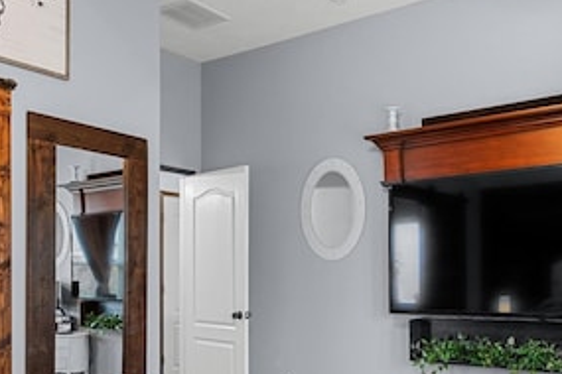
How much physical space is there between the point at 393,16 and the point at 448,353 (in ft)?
7.70

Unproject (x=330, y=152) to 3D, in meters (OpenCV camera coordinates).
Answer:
(0.39, -0.24, 4.53)

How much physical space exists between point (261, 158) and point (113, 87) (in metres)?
1.41

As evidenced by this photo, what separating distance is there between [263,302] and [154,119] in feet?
5.45

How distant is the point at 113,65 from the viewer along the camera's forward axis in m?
3.90

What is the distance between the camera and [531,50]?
358 centimetres

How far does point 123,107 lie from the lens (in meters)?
3.91

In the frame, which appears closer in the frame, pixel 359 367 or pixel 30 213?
pixel 30 213

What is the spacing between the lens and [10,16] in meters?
3.47

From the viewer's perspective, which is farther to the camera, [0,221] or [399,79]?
[399,79]

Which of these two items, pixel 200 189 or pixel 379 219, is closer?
pixel 379 219

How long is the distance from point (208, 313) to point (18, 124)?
2.11 m

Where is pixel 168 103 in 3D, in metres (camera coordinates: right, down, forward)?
(-0.88, -0.66, 5.34)

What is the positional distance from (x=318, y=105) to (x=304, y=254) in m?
1.13

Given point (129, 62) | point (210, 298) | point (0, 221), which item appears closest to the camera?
point (0, 221)

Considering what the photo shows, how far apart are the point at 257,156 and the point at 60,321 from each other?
2101mm

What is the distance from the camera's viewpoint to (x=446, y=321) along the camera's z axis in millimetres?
3752

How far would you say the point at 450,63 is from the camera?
3949 millimetres

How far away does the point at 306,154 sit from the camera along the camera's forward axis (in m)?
4.68

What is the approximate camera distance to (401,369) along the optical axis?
3920mm

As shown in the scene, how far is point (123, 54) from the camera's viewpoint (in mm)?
3958

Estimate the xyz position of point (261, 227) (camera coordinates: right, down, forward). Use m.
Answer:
(-0.13, 0.34, 4.92)

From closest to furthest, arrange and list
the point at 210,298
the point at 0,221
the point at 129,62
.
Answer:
the point at 0,221
the point at 129,62
the point at 210,298
